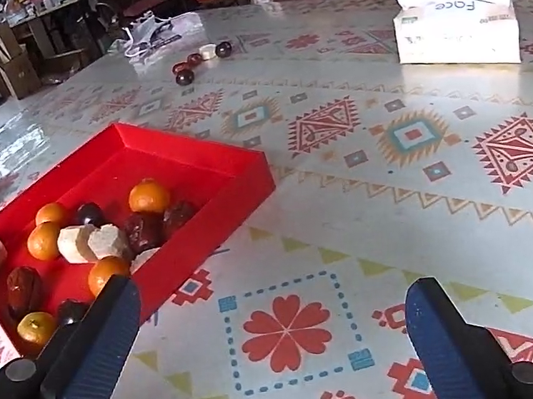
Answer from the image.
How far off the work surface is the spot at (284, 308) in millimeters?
0 millimeters
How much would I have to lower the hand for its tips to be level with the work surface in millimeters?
113 millimeters
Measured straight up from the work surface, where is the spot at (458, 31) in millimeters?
40 millimeters
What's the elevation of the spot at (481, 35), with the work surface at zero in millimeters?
35 millimeters
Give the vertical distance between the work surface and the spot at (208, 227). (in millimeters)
21 millimeters
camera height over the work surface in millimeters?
213 millimeters
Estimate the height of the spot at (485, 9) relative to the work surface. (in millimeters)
57 millimeters
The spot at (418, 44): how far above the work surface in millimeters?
26 millimeters
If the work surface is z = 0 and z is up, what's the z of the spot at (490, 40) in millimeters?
30 millimeters
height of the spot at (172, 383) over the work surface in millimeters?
0 millimeters
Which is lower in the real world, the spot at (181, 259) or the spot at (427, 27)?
The spot at (181, 259)
